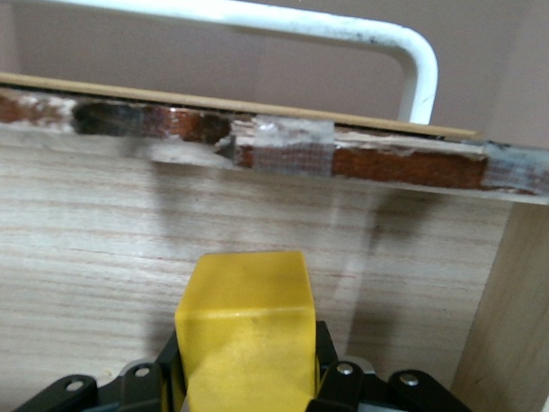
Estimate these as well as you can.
Am I right that point (138, 68) is closer to the camera than the handle at pixel (254, 15), or not? (yes/no) No.
Depth reading at the yellow block at pixel (245, 329) in centimeters? Approx. 12.3 cm.
Find the distance between point (323, 388) and the camera. Report lengths in centimeters. Approx. 10.2 cm.
Point (401, 58) — depth in centimeters? Approx. 11.7 cm.
How much distance separates the camera from point (74, 353) in centimeters? Approx. 18.1 cm.
Estimate how far from the lens point (453, 407) is. Report lengths in centimeters. Approx. 9.2 cm.
